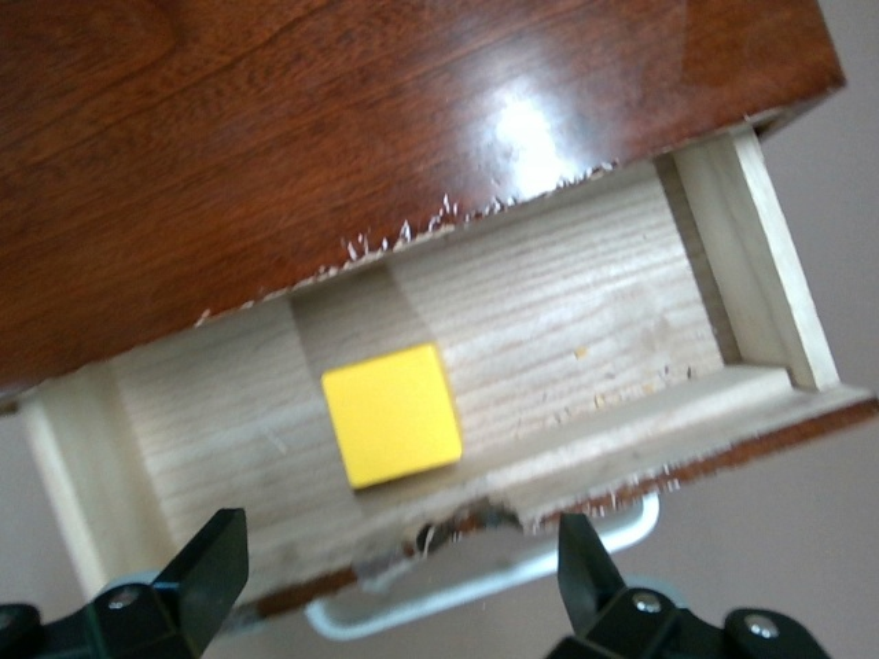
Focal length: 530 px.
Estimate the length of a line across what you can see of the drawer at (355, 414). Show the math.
Actual span ≈ 32.3 cm
Edges: (55, 511), (801, 271)
Span in pixels = √((801 - 55)² + (511 - 271)²) = 784 px
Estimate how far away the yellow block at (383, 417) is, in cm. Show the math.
Actual span ≈ 4.9 cm
Edges: (336, 431), (451, 399)
Span in pixels = √((451 - 336)² + (431 - 399)²) = 119 px
Depth = focal length × actual span / span in pixels = 530 × 4.9 / 119 = 21.8 cm
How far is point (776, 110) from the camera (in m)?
0.178
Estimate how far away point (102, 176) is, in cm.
18.3
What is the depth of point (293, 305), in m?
0.267
